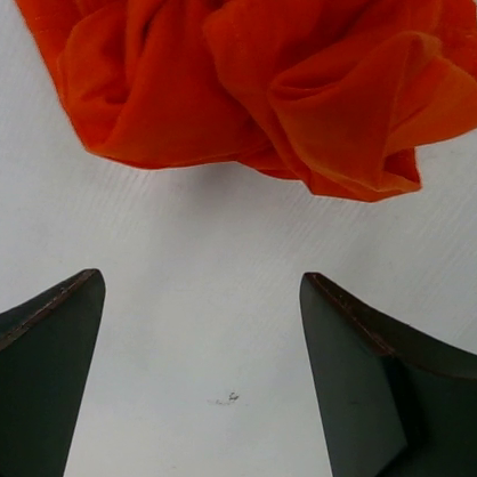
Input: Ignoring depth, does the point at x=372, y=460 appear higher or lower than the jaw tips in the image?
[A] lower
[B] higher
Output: [A] lower
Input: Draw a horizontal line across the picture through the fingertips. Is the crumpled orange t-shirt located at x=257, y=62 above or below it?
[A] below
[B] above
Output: [B] above
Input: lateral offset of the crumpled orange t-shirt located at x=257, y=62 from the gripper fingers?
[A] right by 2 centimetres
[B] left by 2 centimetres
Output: [A] right by 2 centimetres
